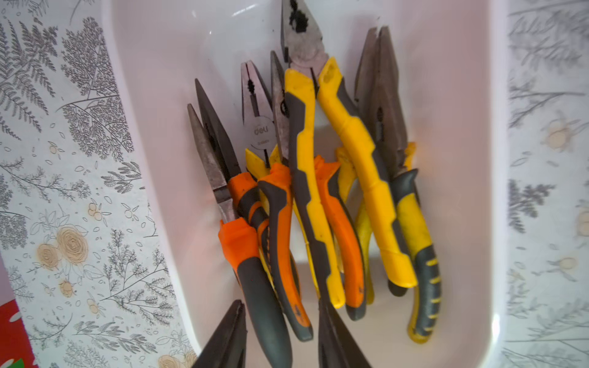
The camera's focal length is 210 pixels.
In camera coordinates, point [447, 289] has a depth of 0.110 metres.
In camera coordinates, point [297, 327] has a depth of 0.110 metres.
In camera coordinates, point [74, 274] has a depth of 0.227 metres.
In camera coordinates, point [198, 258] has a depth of 0.133 metres.
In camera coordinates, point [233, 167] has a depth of 0.145 metres.
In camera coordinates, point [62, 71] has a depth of 0.180 metres.
